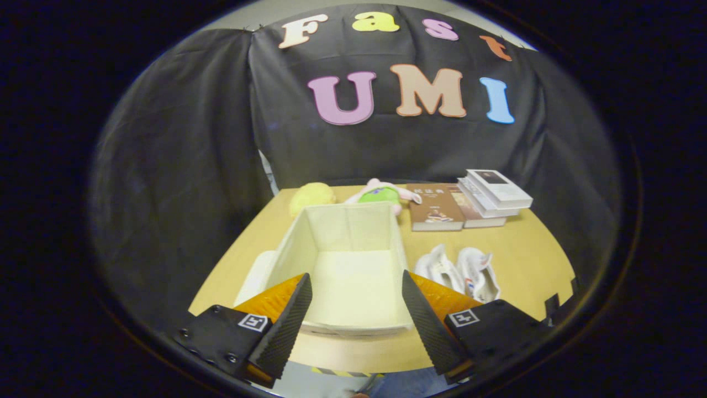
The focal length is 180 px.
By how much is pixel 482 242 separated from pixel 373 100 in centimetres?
79.6

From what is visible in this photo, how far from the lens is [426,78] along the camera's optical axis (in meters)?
0.598

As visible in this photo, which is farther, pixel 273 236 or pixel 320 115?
pixel 320 115

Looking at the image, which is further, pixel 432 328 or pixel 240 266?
pixel 240 266

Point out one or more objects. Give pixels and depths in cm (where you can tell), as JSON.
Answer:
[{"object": "table", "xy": [531, 243]}, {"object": "open cream storage box", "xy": [348, 231], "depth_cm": 42.5}]

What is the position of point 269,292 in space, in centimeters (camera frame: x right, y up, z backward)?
(-6.4, -7.2, -10.7)

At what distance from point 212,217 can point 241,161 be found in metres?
0.326

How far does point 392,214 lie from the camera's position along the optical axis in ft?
1.179

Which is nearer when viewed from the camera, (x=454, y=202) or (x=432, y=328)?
(x=432, y=328)

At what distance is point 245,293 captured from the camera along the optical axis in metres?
0.339

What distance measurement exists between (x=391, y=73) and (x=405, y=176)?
61.3cm

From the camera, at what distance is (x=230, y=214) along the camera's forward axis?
656 millimetres

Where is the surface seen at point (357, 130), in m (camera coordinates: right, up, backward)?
(0.001, 0.416, -0.797)

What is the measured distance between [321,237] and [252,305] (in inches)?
14.04

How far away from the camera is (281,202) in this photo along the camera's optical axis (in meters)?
0.774

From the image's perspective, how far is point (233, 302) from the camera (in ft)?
1.028

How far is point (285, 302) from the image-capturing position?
9.6 cm

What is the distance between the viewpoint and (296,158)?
90.0 centimetres
